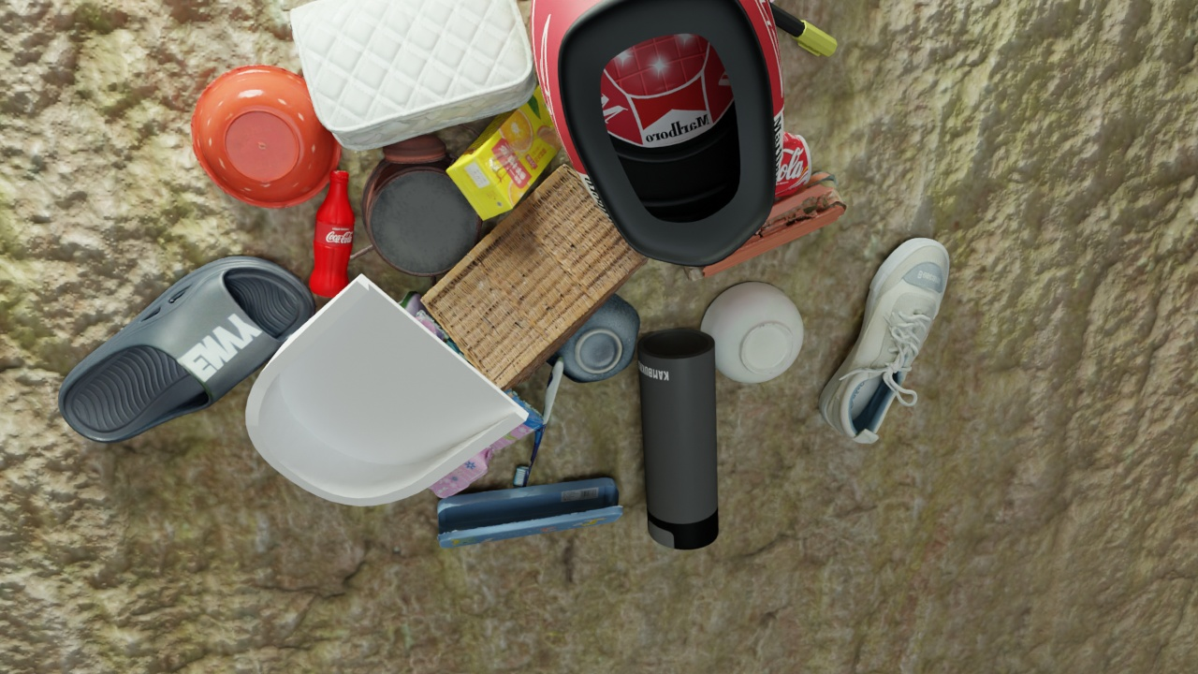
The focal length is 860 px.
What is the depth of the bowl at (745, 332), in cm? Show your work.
Edge pixels: (700, 329), (804, 329)
True size across the view ≈ 11.3 cm
Size in the image = 804 - 700 = 104 px
Distance from the camera = focal length × true size / size in the image = 860 × 11.3 / 104 = 93.4 cm
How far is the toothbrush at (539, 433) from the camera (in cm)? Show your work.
Edge pixels: (562, 358), (517, 488)
True size across the view ≈ 14.8 cm
Size in the image = √((562 - 517)² + (488 - 358)²) = 138 px
Distance from the camera = focal length × true size / size in the image = 860 × 14.8 / 138 = 92.2 cm
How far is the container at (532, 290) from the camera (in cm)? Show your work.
Edge pixels: (462, 353), (605, 216)
True size across the view ≈ 18.9 cm
Size in the image = √((605 - 462)² + (353 - 216)²) = 198 px
Distance from the camera = focal length × true size / size in the image = 860 × 18.9 / 198 = 82.1 cm
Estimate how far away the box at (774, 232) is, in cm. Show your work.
Edge pixels: (691, 280), (833, 175)
True size across the view ≈ 18.4 cm
Size in the image = √((833 - 691)² + (280 - 175)²) = 177 px
Distance from the camera = focal length × true size / size in the image = 860 × 18.4 / 177 = 89.4 cm
